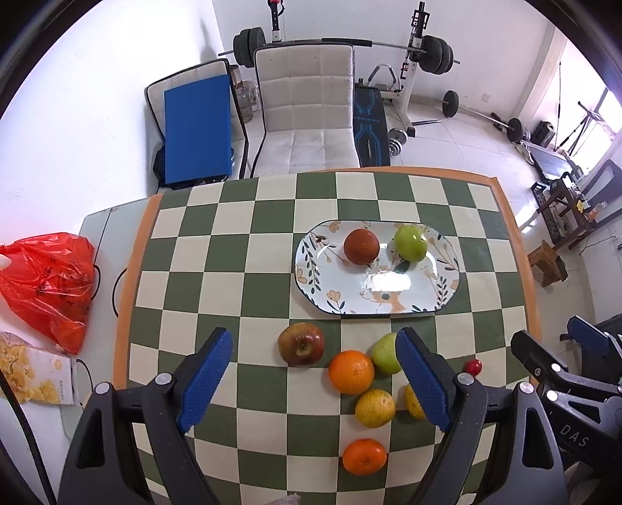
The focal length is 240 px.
the oval floral plate-the padded white chair closer to camera:
oval floral plate
3D dist the dark red fruit @ column 361, row 246 to the blue mat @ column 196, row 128 (cm):
85
the red apple @ column 300, row 344 width (real) (cm):
6
the dark red fruit width, estimated (cm):
6
depth of the dark red fruit (cm):
35
point-to-point distance the green apple @ column 411, row 243–the oval floral plate @ column 443, row 287 (cm):
10
